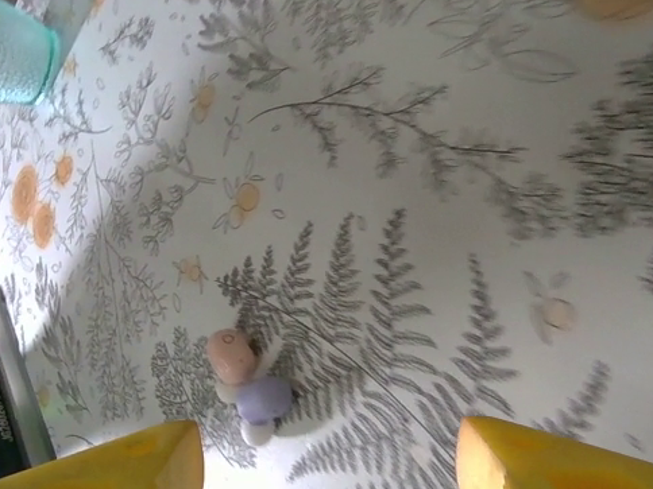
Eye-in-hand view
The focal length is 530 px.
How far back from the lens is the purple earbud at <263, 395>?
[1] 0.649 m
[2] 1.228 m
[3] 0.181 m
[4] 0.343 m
3
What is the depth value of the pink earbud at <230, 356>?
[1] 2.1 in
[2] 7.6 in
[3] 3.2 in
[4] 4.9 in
2
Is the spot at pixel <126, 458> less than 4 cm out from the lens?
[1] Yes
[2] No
2
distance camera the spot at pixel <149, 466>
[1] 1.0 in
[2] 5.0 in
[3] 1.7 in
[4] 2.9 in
4
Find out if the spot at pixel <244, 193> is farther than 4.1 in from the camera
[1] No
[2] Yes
2
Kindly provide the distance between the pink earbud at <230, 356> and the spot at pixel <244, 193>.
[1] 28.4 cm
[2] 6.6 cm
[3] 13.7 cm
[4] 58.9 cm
2
